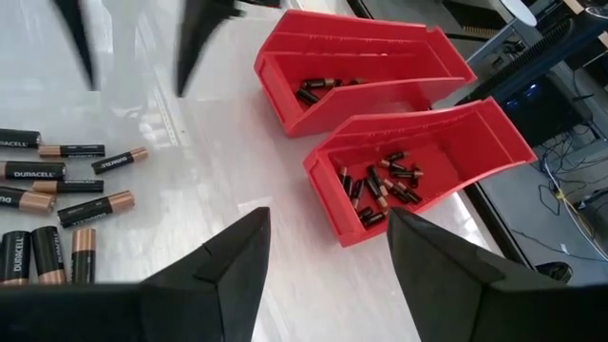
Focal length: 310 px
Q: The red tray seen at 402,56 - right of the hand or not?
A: Yep.
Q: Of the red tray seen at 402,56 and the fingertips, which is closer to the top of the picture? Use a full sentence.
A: The red tray seen at 402,56 is nearer the top of the picture than the fingertips.
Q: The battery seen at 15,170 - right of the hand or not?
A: Nope.
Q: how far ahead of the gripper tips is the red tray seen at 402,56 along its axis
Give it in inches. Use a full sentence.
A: The remaining forward travel before the fingers are even with the red tray seen at 402,56 is 16.3 inches.
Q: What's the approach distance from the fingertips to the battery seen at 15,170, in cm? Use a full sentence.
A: Counting only the direction the gripper points, the battery seen at 15,170 is ahead of the jaw tips by 10.7 centimeters.
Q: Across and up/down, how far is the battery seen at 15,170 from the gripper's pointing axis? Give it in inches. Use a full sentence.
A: The alignment correction needed for the battery seen at 15,170 in the gripper's own frame is 8.5 inches left and 0.9 inches down.
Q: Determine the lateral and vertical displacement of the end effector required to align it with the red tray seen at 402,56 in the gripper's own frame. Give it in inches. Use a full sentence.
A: In the gripper frame, pointing the fingers straight at the red tray seen at 402,56 calls for a shift of 5.7 inches right and 2.0 inches up.
